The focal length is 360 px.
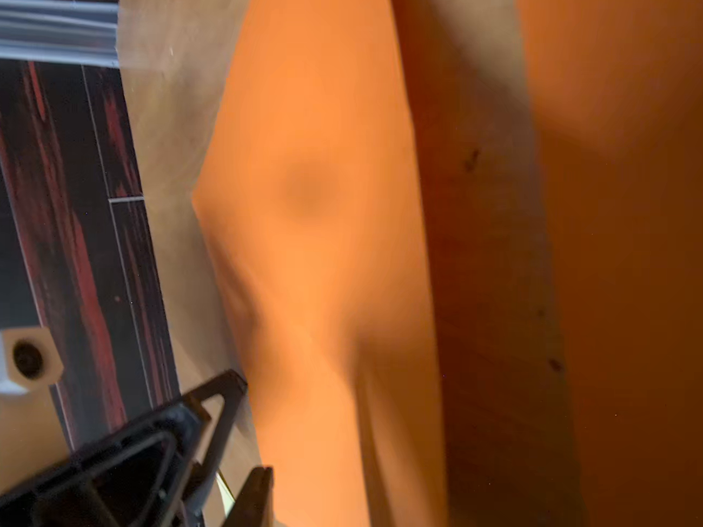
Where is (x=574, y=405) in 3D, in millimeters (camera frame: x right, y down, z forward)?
(34, 21, 60)

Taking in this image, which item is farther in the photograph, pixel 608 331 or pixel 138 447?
pixel 138 447

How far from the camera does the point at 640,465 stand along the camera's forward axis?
0.054m

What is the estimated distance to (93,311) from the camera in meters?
0.500

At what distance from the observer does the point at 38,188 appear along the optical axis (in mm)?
452

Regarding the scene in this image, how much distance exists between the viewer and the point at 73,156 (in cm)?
47.4

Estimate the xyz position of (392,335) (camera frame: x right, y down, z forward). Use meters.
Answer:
(0.009, 0.016, 0.087)

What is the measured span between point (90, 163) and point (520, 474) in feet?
1.999

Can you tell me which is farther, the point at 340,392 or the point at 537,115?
the point at 340,392

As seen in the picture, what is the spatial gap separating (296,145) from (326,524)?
5.23 inches

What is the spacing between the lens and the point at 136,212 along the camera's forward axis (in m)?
0.529

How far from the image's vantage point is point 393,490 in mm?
96

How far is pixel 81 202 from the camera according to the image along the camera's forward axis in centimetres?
48.4

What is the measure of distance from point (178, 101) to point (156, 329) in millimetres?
439

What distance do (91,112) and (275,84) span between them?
1.769 feet

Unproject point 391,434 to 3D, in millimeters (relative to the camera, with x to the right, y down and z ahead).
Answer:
(10, 41, 94)

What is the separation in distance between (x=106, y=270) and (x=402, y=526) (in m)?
0.568

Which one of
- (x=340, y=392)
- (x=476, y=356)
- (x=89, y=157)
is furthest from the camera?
(x=89, y=157)

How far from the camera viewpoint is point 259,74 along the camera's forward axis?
0.114 meters

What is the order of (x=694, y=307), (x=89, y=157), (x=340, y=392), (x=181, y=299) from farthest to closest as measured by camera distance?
(x=89, y=157), (x=181, y=299), (x=340, y=392), (x=694, y=307)

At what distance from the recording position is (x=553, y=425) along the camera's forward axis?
64 mm

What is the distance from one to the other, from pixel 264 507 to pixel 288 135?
0.087m

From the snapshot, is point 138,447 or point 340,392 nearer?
point 340,392
